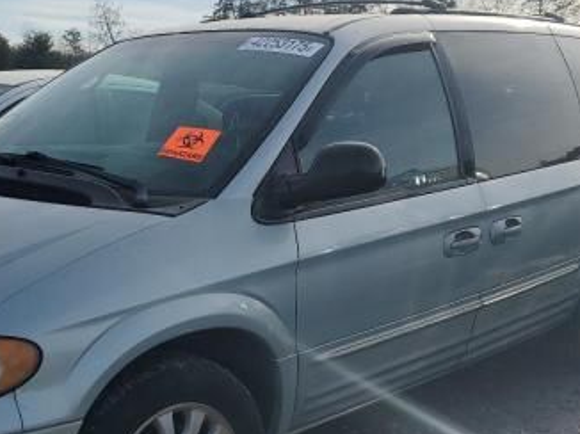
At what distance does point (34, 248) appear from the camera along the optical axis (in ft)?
8.94

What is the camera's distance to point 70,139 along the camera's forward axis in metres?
3.65

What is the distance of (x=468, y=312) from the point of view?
4.06 metres

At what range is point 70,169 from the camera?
332 cm

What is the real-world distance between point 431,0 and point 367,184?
66.5 inches

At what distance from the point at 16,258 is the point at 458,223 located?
1898 mm

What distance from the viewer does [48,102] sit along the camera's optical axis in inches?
159

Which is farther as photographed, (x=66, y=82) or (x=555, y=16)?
(x=555, y=16)

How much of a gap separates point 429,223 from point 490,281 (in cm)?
60

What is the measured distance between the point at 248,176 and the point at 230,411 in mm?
782

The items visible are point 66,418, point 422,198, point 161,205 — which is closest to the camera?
point 66,418

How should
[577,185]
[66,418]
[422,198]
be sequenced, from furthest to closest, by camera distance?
1. [577,185]
2. [422,198]
3. [66,418]

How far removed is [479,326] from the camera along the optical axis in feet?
13.7

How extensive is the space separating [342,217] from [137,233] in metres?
0.85

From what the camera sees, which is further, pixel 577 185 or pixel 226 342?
pixel 577 185

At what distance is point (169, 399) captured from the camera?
9.07 feet

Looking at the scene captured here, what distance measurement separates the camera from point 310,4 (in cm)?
443

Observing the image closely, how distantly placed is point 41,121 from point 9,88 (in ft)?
10.6

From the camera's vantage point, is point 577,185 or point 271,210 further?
point 577,185

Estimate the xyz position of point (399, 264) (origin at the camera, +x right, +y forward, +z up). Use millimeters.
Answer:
(409, 3597, -181)

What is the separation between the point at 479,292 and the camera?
4.10m

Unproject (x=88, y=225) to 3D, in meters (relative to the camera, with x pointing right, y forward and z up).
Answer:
(-0.63, 2.87, -0.02)

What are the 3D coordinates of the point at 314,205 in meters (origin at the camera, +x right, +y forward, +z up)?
(0.08, 3.30, 0.04)
